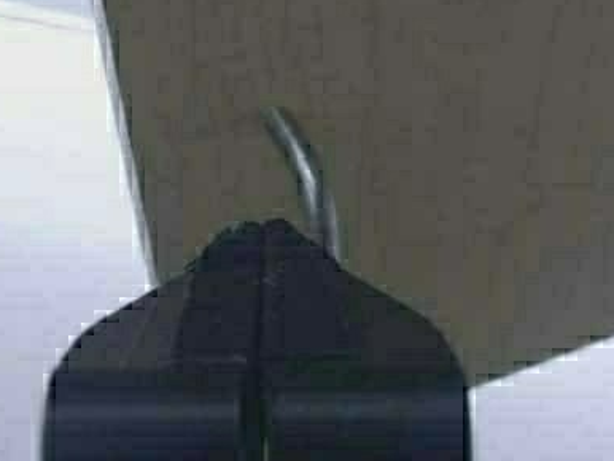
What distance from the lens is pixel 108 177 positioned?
91.4 cm

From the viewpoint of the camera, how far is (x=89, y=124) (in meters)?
0.967

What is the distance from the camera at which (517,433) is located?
0.707 metres

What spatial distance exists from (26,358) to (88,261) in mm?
103

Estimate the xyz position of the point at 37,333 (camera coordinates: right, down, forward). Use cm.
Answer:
(-20.8, 7.9, 79.1)

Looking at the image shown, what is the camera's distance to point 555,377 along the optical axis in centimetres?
73.8

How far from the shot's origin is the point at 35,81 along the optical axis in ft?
3.351

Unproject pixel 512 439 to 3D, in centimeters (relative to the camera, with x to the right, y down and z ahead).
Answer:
(14.1, 14.3, 70.4)

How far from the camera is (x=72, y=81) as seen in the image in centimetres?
101.8

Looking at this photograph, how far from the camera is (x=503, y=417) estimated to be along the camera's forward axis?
2.350ft

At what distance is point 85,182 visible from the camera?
2.987 feet
